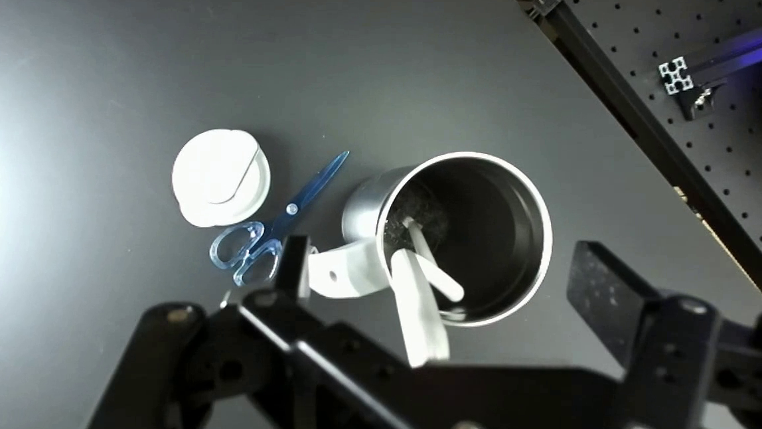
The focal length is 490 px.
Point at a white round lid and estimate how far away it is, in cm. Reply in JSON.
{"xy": [220, 171], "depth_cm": 44.1}
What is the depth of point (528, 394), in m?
0.089
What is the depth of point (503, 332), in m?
0.476
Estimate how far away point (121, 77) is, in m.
0.455
